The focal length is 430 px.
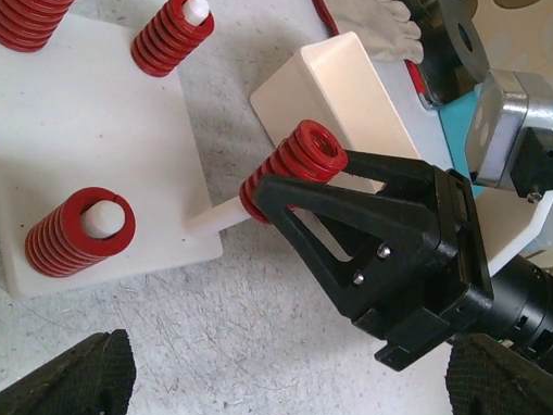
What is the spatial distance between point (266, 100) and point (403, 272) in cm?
21.7

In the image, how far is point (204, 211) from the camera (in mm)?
276

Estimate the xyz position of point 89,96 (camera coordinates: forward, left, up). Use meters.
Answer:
(0.245, 0.107, 0.064)

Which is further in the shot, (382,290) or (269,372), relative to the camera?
(269,372)

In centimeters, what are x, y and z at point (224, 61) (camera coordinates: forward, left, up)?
(35.9, 4.4, 12.3)

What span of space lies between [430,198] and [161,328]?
16.7 cm

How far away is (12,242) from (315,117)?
218 mm

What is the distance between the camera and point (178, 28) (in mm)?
246

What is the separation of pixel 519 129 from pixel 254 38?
286mm

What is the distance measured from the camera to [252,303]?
0.302 m

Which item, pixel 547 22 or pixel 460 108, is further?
pixel 547 22

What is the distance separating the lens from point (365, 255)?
197 millimetres

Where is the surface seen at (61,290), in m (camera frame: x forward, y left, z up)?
(0.208, 0.104, -0.040)

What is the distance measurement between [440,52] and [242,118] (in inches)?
18.53

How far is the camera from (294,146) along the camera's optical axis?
0.197 metres

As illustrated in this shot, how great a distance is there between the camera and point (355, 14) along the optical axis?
547mm

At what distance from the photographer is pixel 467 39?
73.1cm

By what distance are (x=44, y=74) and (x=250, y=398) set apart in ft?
0.751

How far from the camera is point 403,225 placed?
0.561 feet

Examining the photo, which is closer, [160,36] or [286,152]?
[286,152]

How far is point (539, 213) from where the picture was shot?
0.183 m

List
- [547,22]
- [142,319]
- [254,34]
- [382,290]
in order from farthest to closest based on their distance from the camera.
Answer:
[547,22] > [254,34] > [142,319] > [382,290]

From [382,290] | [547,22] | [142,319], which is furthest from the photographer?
[547,22]
